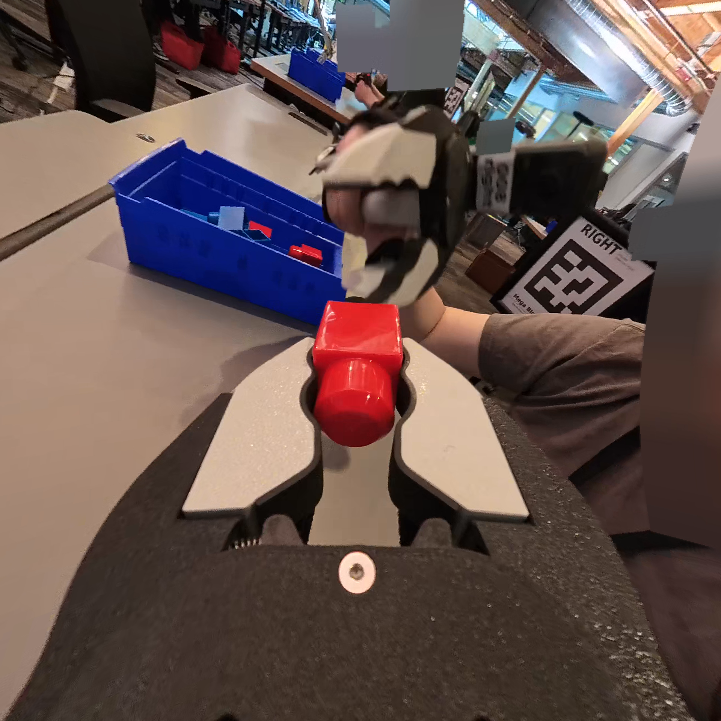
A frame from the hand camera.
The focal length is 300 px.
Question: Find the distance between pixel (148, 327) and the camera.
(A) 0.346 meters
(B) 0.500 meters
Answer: (A) 0.346 meters

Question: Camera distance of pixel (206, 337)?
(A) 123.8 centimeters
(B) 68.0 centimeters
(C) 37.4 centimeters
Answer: (C) 37.4 centimeters

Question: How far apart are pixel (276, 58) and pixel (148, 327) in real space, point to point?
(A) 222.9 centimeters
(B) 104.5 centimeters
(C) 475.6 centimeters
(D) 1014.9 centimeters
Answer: (A) 222.9 centimeters

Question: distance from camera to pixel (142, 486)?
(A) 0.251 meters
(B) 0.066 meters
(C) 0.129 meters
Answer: (B) 0.066 meters

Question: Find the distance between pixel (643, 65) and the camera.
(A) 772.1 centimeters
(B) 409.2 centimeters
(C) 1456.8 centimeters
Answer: (B) 409.2 centimeters

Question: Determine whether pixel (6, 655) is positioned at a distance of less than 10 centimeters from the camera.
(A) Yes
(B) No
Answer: (B) No

